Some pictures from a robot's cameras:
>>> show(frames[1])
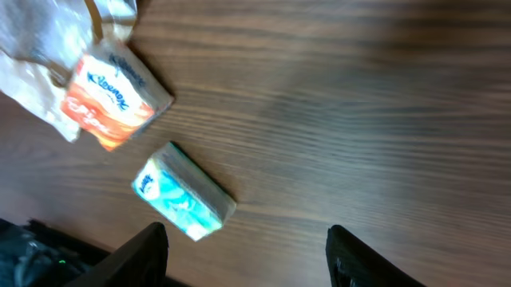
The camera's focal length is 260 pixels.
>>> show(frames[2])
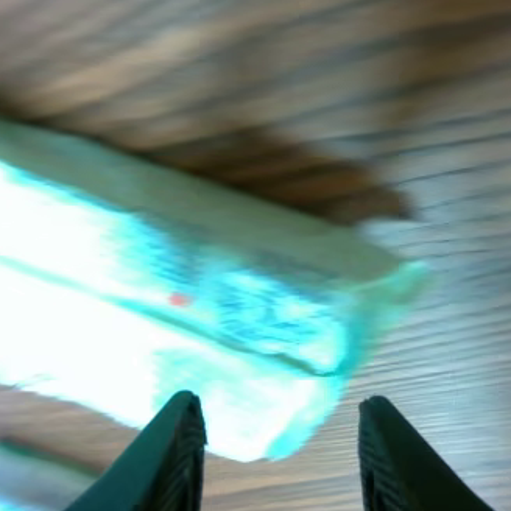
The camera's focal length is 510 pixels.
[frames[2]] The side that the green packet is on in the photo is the left.
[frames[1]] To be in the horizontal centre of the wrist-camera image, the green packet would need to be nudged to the right.
